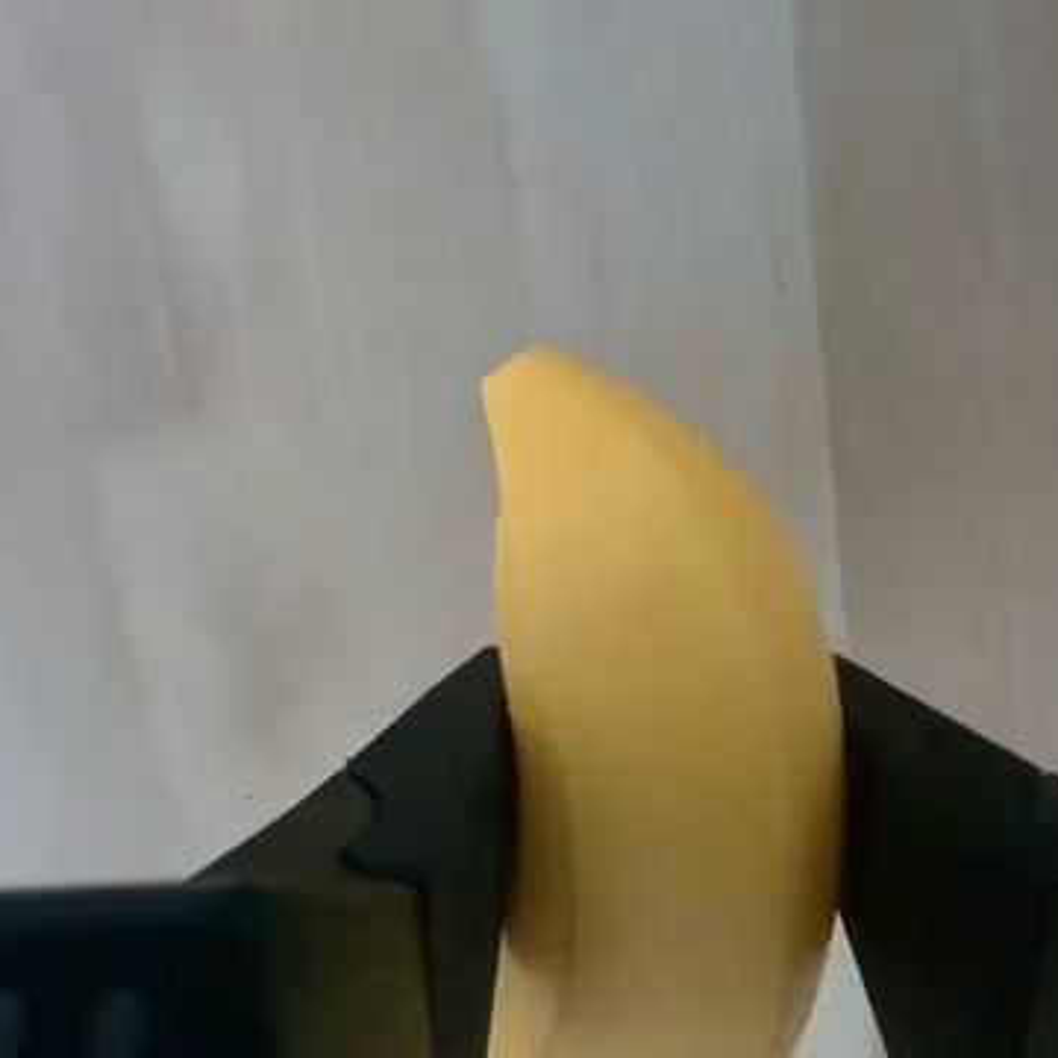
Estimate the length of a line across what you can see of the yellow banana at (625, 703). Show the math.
Real span: about 3.1 cm
Edge pixels: (509, 705), (838, 702)
Span in pixels = sqrt((838 - 509)^2 + (705 - 702)^2) = 329 px
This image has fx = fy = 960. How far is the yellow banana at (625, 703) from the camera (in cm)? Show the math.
Distance = focal length * real span / span in pixels = 960 * 3.1 / 329 = 9.0 cm
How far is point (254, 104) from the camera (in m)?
0.159
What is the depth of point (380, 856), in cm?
6.2
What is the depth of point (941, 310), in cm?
15.0
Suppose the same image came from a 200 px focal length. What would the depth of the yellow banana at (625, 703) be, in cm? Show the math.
Distance = focal length * real span / span in pixels = 200 * 3.1 / 329 = 1.9 cm
